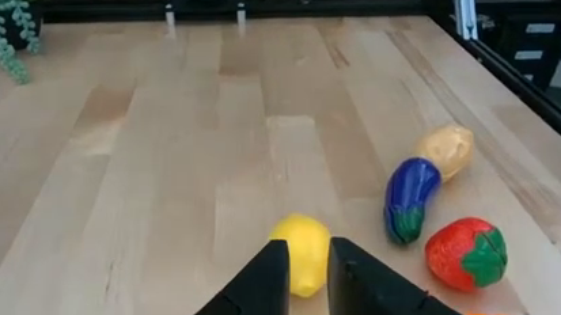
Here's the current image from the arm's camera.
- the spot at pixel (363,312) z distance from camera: 73 mm
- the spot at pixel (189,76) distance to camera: 515 mm
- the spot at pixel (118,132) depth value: 413 mm
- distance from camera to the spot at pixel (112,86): 491 mm
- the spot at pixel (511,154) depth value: 399 mm
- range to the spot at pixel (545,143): 416 mm
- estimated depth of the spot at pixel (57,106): 450 mm
